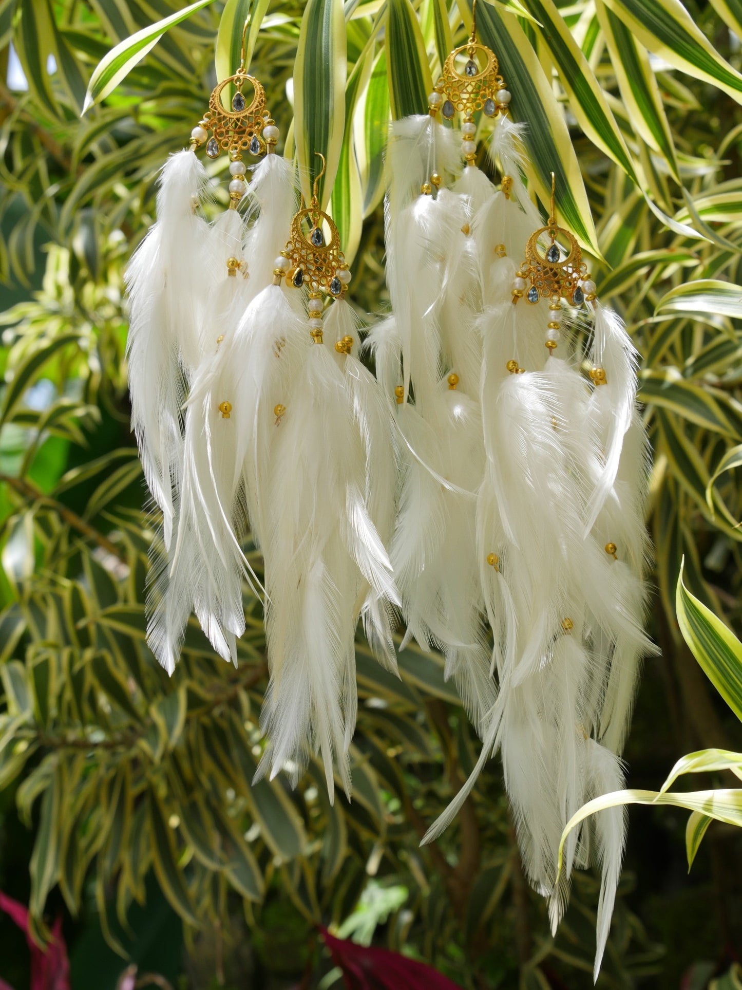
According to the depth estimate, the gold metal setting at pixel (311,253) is 15.6 inches from the camera.
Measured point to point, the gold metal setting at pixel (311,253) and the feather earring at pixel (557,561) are 4.7 inches apart.
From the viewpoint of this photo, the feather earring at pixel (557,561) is 15.2 inches away.
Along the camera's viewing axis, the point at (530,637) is 15.3 inches out.
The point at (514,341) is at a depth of 15.9 inches.
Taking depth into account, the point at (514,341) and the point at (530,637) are 3.6 inches apart.
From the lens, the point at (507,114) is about 16.4 inches away.
